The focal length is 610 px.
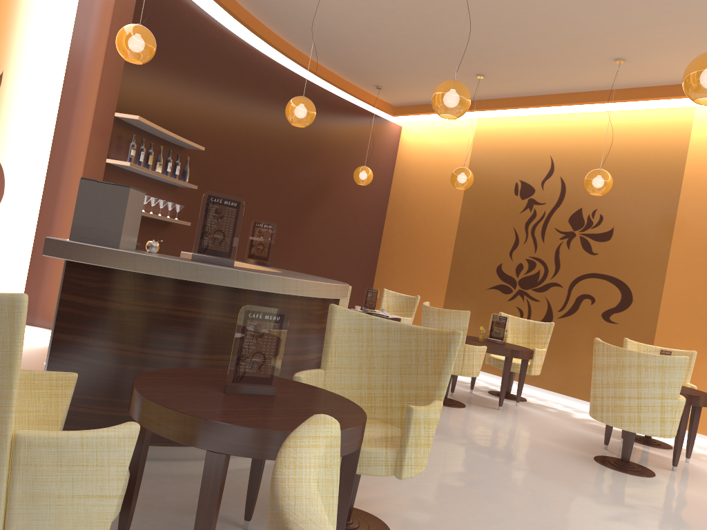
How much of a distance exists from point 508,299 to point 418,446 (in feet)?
20.8

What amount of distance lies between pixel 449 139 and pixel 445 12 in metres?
3.60

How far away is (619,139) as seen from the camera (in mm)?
7921

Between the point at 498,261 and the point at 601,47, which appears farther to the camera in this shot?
the point at 498,261

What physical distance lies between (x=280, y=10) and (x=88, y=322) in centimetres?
505

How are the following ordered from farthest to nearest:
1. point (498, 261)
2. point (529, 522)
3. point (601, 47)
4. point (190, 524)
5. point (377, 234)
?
1. point (377, 234)
2. point (498, 261)
3. point (601, 47)
4. point (529, 522)
5. point (190, 524)

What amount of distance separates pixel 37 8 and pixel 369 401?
486 cm

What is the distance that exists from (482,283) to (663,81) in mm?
3514

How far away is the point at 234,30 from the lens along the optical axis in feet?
25.0

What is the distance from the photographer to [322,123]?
30.2 ft

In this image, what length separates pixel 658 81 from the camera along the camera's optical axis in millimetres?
7098

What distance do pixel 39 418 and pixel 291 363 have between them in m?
1.86

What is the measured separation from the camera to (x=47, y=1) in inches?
224

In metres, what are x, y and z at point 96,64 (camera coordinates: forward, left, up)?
(6.60, 2.77, 2.16)

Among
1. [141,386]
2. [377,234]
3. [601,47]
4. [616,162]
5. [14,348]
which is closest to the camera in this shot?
[14,348]

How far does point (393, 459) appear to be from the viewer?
2.68 m

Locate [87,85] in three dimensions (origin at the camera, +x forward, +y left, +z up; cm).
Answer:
(660, 287, 193)

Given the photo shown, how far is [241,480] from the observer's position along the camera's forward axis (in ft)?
10.7

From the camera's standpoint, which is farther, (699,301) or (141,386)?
(699,301)

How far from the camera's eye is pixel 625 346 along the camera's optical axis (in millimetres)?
6622

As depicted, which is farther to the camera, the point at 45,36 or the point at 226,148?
the point at 226,148

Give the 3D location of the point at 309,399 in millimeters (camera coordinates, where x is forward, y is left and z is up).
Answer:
(2420, 173, -531)

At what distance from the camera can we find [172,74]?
6.58 meters
